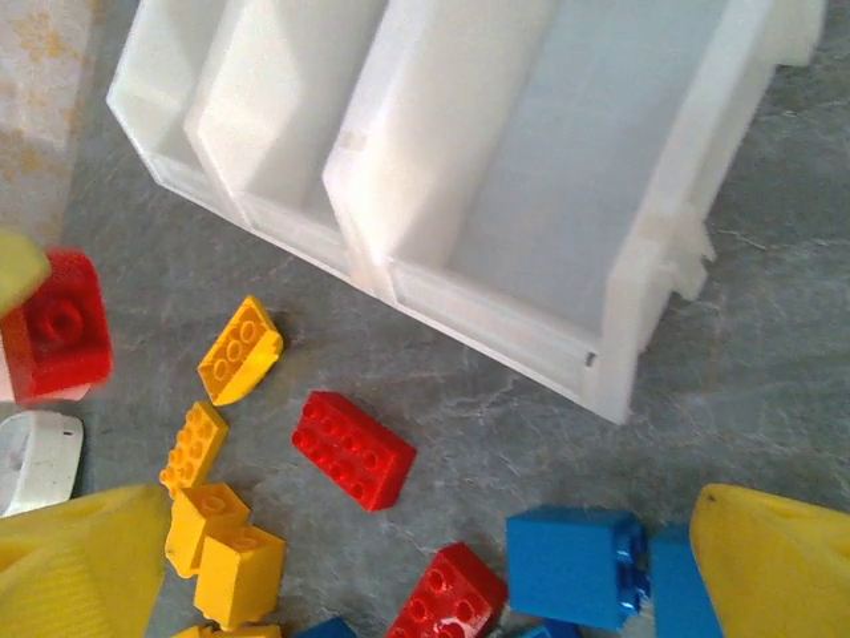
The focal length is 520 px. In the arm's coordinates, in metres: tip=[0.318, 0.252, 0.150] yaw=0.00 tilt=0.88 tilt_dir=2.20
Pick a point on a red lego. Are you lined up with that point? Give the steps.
Red lego: pixel (352, 448)
Spot straight below the gripper: (633, 467)
Gap right in the image ~ -0.121 m
Gap up in the image ~ 0.006 m
Image right, in the arm's axes = (cos(yaw), sin(yaw)) = (cos(0.00), sin(0.00)) = (1.000, 0.000)
Image up, in the arm's axes = (-sin(yaw), cos(yaw)) = (0.000, 1.000)
Move = gap right * image right + gap up * image up = -0.121 * (1.000, 0.000) + 0.006 * (0.000, 1.000) = (-0.121, 0.006) m
Goal = tip + move = (0.318, 0.252) + (-0.121, 0.006) = (0.197, 0.258) m
Length of the move = sqrt((-0.121)**2 + 0.006**2) = 0.121 m
Lined up (within 0.02 m)? 0.121 >= 0.02, so no
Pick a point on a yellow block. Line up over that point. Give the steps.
Yellow block: pixel (241, 358)
Spot straight below the gripper: (633, 467)
Gap right in the image ~ -0.211 m
Gap up in the image ~ 0.057 m
Image right, in the arm's axes = (cos(yaw), sin(yaw)) = (cos(0.00), sin(0.00)) = (1.000, 0.000)
Image up, in the arm's axes = (-sin(yaw), cos(yaw)) = (0.000, 1.000)
Move = gap right * image right + gap up * image up = -0.211 * (1.000, 0.000) + 0.057 * (0.000, 1.000) = (-0.211, 0.057) m
Goal = tip + move = (0.318, 0.252) + (-0.211, 0.057) = (0.107, 0.309) m
Length of the move = sqrt((-0.211)**2 + 0.057**2) = 0.219 m
Lined up to begin with (within 0.02 m)? 0.219 >= 0.02, so no
